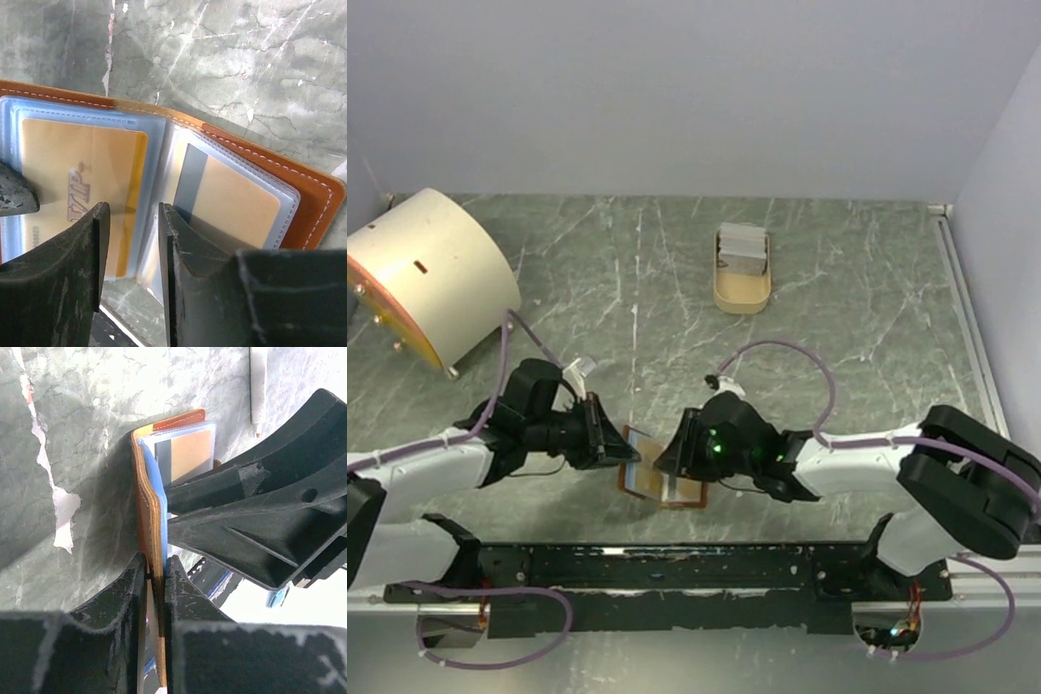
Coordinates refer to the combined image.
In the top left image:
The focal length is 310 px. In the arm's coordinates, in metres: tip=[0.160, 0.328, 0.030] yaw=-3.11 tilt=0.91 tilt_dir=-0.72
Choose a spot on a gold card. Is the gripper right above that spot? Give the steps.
Gold card: at (72, 173)
Going straight down, the gripper lands at: (143, 207)
Offset right in the image ≈ -0.018 m
Offset up in the image ≈ 0.019 m
Image right, in the arm's axes = (cos(yaw), sin(yaw)) = (cos(-3.11), sin(-3.11)) = (-1.000, -0.032)
Image up, in the arm's axes = (-sin(yaw), cos(yaw)) = (0.032, -1.000)
Move = offset right * image right + offset up * image up = -0.018 * (-1.000, -0.032) + 0.019 * (0.032, -1.000) = (0.019, -0.018) m
New position = tip + move = (0.160, 0.328) + (0.019, -0.018) = (0.179, 0.310) m
Length of the move = sqrt(0.019^2 + (-0.018)^2) = 0.026 m
Lined up (within 0.02 m)? 0.026 >= 0.02, so no
